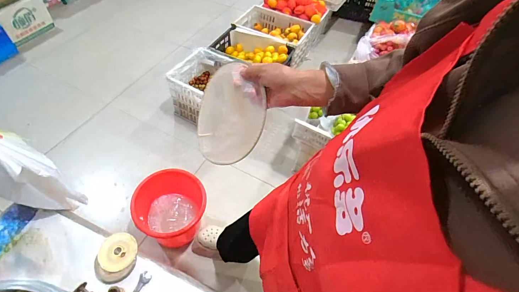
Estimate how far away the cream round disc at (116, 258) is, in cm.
74.5
